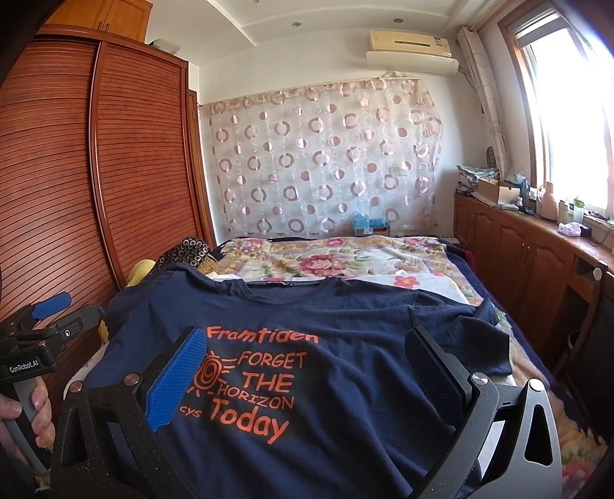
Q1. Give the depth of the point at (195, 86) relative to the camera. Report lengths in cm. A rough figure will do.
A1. About 174 cm.

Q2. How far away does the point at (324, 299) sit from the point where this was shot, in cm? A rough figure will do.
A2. It's about 44 cm away.

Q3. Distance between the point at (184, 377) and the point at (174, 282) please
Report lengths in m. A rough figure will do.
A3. Straight line: 0.43 m.

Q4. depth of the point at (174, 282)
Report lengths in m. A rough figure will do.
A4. Roughly 0.45 m.

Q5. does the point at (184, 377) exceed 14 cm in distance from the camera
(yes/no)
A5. No.

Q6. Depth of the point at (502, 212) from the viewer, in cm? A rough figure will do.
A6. That's 116 cm.

